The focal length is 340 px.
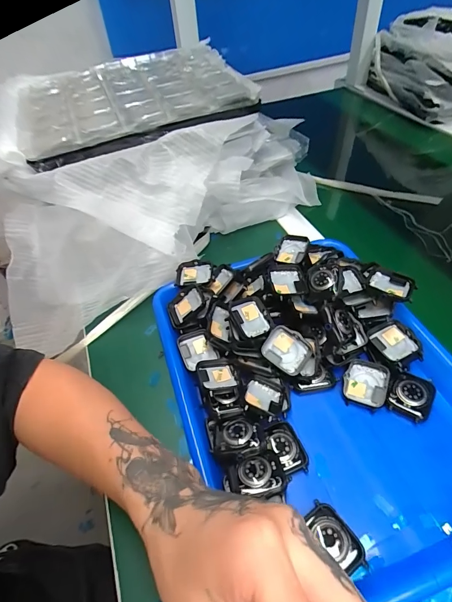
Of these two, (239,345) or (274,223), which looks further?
(274,223)

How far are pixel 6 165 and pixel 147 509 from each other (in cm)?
38.6

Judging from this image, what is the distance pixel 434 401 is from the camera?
30.8 cm

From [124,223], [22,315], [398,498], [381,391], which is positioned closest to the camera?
[398,498]

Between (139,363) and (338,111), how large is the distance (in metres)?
0.837

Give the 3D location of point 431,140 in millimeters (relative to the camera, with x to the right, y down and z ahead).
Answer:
(418, -325, 695)

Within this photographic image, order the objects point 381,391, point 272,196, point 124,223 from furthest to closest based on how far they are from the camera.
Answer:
point 272,196, point 124,223, point 381,391

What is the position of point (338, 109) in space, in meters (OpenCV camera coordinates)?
(0.291, -0.496, 0.885)

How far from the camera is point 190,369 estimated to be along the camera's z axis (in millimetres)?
342

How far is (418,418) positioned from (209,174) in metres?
0.334

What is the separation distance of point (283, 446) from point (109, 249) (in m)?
0.293

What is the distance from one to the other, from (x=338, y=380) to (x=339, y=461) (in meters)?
0.073

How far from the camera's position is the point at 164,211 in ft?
1.288

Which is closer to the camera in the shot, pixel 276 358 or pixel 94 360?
pixel 276 358

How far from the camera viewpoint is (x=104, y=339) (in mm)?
404

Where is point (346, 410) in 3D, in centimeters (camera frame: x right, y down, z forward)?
(11.1, 10.1, 31.6)

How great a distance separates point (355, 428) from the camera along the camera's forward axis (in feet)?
1.004

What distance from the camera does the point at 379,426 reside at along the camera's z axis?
0.303 meters

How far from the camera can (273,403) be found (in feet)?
1.029

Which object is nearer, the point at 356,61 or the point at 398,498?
the point at 398,498

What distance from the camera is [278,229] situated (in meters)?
0.522

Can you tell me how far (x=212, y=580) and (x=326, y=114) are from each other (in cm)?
99.7

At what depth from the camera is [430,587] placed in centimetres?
21.5
